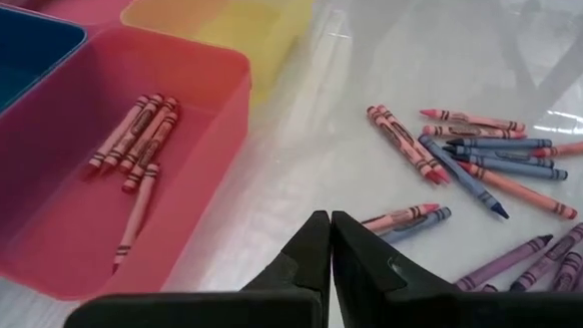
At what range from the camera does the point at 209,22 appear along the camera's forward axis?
1.245 feet

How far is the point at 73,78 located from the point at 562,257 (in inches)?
14.77

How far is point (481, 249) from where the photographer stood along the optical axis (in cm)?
22.9

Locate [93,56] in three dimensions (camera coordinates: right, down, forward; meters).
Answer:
(-0.151, -0.082, 0.252)

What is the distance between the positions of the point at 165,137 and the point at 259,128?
0.263 ft

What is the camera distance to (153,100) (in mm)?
290

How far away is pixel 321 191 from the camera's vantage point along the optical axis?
25.4 centimetres

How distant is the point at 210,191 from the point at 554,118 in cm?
33.5

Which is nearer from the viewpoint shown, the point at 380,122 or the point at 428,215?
the point at 428,215

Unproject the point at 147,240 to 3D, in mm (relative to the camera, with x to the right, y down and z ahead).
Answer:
(-73, 39, 164)

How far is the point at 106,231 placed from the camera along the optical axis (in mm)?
228

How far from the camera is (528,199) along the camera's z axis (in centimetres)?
24.9

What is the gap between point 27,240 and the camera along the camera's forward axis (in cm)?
22.1

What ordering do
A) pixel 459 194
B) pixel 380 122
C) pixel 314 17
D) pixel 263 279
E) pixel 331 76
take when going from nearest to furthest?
pixel 263 279 → pixel 459 194 → pixel 380 122 → pixel 331 76 → pixel 314 17

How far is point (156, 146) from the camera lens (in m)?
0.268

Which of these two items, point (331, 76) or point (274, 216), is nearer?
point (274, 216)

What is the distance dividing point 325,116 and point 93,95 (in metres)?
0.194

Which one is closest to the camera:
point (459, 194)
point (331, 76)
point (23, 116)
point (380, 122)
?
point (23, 116)

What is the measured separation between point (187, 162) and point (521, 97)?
33.9 cm

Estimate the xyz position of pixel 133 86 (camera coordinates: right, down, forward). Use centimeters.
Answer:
(-13.9, -6.8, 28.9)

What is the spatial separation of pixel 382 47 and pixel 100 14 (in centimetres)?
32.7

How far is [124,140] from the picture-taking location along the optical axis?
0.264m
